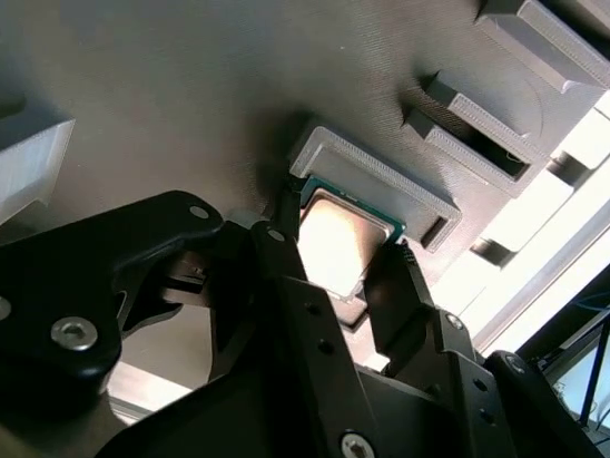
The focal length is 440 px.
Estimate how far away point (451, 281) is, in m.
0.18
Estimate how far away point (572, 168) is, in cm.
15.9
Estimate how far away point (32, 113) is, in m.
0.14
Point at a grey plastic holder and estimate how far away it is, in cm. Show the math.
Location: (323, 153)
Endpoints: (297, 143), (450, 232)
Size in the image = √((450 - 297)² + (232 - 143)²) = 177 px
True size ≈ 5.9 cm
Depth = focal length · true size / size in the image = 440 · 5.9 / 177 = 14.7 cm
